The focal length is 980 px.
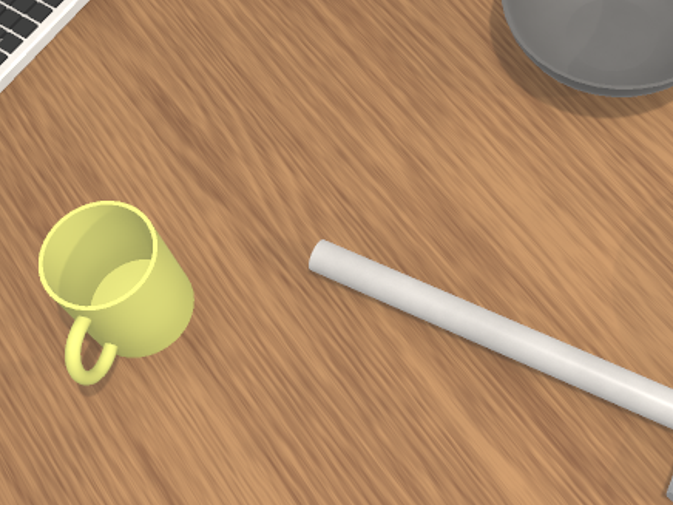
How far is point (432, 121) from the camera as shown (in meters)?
0.79

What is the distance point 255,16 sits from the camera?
2.824ft

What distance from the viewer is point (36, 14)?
2.856ft

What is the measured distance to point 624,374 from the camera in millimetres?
658

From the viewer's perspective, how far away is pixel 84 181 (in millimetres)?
811

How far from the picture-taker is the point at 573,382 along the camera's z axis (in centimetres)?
66.9

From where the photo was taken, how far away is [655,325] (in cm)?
69.5

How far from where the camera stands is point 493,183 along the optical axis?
761 mm

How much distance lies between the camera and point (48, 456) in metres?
0.72

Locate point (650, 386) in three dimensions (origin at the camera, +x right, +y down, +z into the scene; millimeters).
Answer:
(211, 90, 652)
